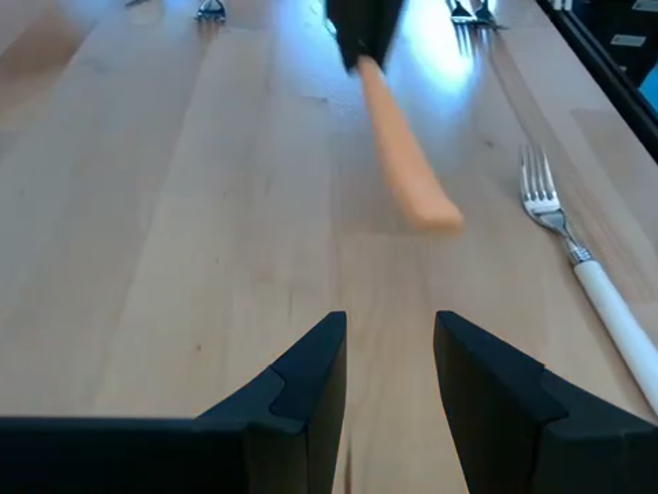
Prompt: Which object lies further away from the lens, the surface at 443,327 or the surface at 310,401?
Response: surface at 443,327

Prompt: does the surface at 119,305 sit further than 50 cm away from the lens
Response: nope

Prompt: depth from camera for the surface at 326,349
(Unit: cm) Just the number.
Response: 8.2

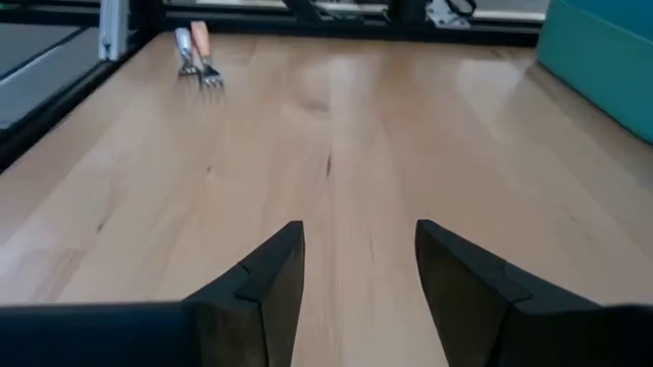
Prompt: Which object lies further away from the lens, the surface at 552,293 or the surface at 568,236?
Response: surface at 568,236

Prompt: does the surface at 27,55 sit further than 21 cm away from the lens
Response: yep

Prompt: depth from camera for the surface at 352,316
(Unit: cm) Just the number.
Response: 16.0

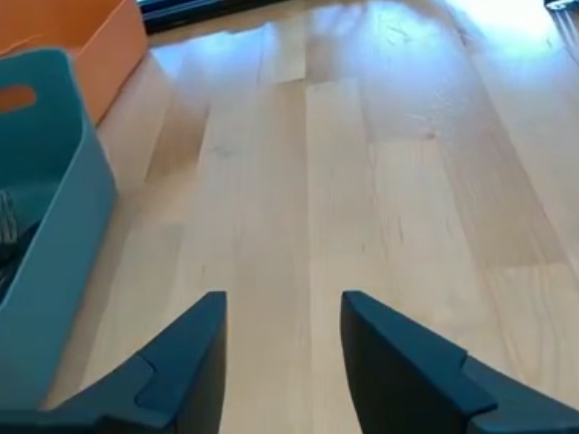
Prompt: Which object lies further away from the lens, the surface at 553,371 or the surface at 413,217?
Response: surface at 413,217

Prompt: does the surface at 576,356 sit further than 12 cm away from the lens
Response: yep

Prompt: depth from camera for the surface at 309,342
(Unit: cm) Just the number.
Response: 27.9

